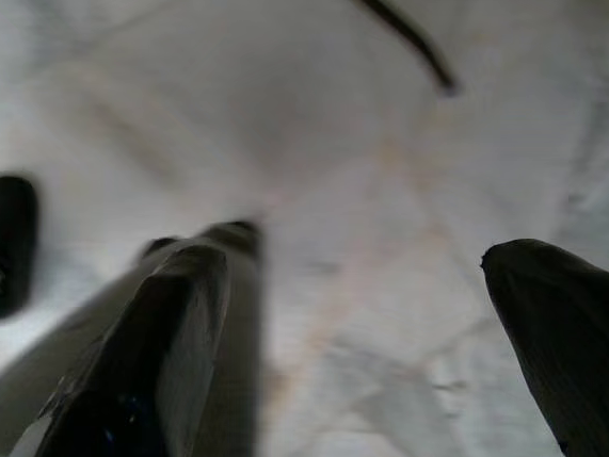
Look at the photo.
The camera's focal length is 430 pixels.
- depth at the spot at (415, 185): 0.651m
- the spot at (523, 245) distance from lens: 0.093m
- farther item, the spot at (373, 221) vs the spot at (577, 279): the spot at (373, 221)
